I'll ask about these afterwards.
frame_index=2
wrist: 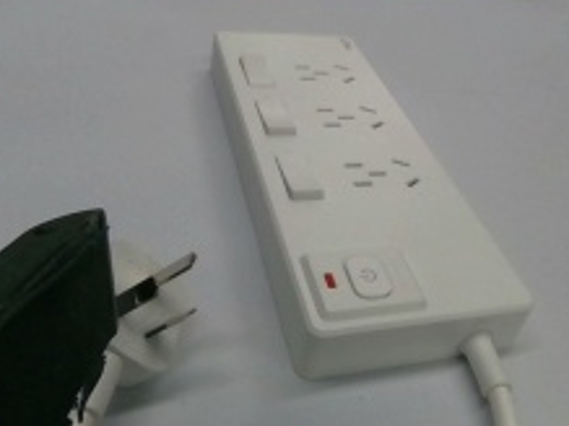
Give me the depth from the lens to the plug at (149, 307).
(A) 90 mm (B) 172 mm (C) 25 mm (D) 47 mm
B
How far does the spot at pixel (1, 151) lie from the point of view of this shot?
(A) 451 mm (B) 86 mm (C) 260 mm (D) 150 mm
C
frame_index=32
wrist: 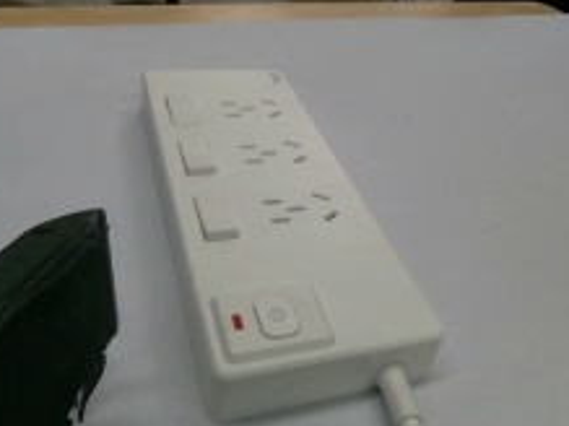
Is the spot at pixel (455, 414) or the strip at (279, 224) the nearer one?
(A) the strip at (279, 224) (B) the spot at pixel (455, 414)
B
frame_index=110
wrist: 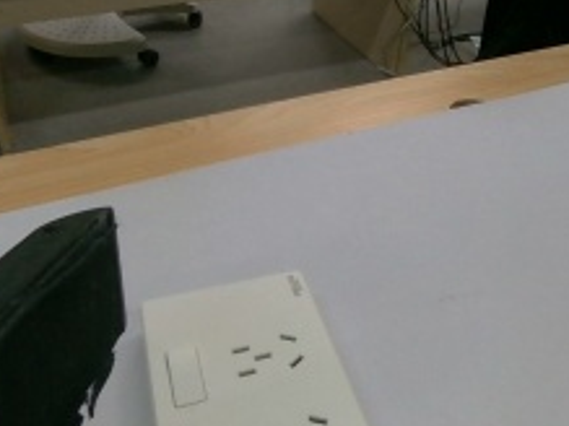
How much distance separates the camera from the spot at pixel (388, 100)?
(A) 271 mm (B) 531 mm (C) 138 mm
B
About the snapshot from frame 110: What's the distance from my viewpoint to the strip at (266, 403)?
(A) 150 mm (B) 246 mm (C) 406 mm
B
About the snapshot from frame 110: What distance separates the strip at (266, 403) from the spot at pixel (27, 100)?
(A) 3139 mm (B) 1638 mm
B
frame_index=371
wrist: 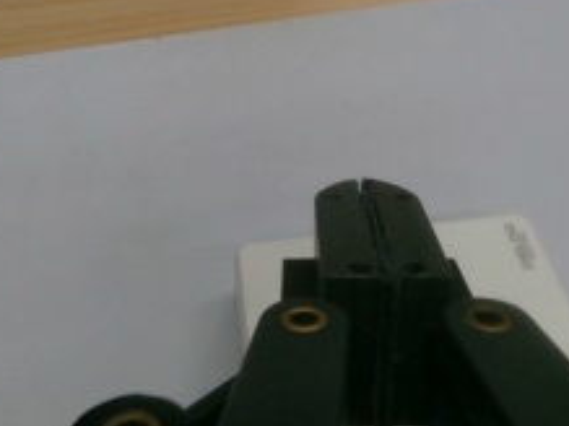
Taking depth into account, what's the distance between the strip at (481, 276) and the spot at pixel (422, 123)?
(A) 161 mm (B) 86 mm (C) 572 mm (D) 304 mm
B
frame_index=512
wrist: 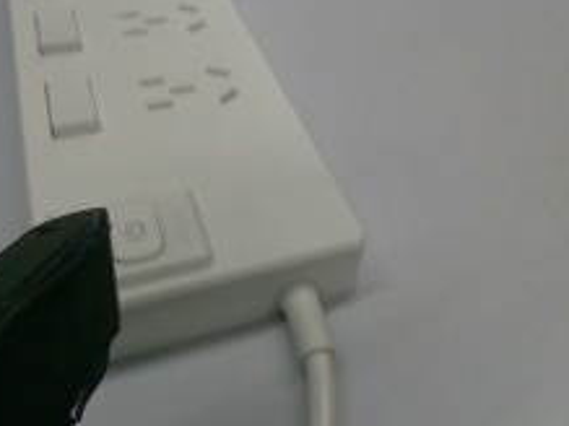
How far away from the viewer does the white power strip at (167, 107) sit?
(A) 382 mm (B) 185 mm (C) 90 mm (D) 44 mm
B
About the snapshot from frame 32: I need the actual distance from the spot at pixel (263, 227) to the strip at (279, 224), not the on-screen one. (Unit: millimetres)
7 mm.
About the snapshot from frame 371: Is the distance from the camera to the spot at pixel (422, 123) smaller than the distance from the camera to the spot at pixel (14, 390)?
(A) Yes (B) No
B
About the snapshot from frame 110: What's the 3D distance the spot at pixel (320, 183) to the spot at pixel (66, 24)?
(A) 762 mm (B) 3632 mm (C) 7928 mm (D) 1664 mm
D
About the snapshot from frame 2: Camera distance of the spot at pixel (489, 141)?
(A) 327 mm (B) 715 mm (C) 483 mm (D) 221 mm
A
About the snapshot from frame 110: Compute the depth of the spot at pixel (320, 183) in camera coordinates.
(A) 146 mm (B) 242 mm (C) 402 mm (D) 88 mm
C
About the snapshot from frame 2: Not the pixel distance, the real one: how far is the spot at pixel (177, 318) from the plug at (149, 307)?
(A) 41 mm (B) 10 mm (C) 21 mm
B
